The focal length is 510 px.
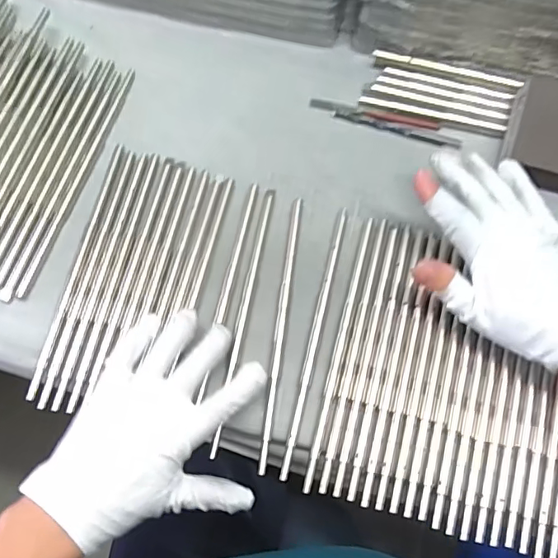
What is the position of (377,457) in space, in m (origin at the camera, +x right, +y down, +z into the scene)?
(0.069, 0.127, 0.345)

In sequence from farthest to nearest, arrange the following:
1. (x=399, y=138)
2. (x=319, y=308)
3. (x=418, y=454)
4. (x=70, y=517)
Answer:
1. (x=399, y=138)
2. (x=319, y=308)
3. (x=418, y=454)
4. (x=70, y=517)

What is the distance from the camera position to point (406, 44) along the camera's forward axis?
46.9 cm

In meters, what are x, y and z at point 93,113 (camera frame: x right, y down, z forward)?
(-0.153, -0.130, 0.440)

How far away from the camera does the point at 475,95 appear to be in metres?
0.470

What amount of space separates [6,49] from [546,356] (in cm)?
47.2

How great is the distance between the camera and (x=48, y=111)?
42.9cm

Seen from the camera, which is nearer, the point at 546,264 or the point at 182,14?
the point at 546,264

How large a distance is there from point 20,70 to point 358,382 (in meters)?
0.368

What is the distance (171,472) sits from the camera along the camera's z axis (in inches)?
12.05

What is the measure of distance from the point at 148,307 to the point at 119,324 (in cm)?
2.5

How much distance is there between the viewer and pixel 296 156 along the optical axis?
43.8cm

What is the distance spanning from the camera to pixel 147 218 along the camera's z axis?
1.336ft

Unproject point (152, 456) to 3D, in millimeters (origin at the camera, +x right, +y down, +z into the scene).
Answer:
(-80, 113, 300)

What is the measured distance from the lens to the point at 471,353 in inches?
15.02

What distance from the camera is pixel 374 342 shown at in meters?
0.380

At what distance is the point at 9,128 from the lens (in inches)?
16.34

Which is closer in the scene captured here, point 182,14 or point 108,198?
point 108,198

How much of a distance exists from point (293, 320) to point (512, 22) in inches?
10.80

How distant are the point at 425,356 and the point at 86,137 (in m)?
0.317

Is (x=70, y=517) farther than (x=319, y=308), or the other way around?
(x=319, y=308)

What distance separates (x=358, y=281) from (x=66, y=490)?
25.4 centimetres

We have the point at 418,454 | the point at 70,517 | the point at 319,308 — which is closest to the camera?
the point at 70,517
